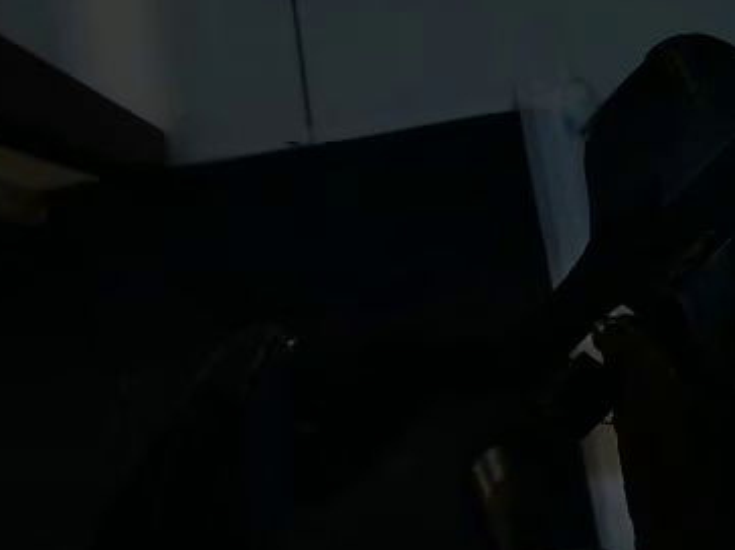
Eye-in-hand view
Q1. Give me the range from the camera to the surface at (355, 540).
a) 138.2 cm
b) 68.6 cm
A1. b) 68.6 cm

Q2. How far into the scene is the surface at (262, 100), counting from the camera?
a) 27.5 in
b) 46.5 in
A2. a) 27.5 in

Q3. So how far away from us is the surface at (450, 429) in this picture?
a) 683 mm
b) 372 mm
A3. a) 683 mm

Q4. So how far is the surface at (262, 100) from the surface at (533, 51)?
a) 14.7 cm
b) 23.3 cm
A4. b) 23.3 cm

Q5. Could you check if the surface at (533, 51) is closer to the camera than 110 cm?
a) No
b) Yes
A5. b) Yes

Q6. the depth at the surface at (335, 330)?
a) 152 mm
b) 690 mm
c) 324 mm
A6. b) 690 mm

